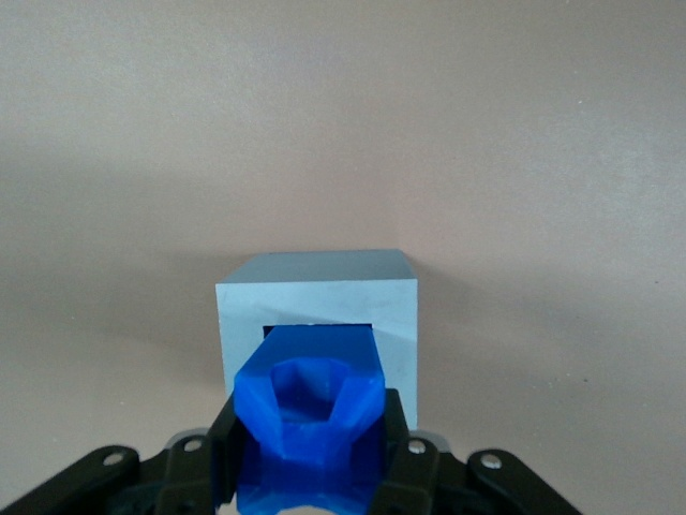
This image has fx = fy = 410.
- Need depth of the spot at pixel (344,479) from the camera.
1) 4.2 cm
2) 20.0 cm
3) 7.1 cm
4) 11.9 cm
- 4
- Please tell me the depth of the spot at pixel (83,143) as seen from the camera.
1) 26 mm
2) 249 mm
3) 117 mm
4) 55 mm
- 2
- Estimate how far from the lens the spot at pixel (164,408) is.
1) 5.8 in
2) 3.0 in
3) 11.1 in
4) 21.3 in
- 3
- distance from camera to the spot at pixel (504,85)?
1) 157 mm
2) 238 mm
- 2
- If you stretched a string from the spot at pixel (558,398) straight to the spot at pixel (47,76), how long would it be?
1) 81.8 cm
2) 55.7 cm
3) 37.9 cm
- 3
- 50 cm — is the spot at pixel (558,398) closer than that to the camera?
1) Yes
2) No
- 1
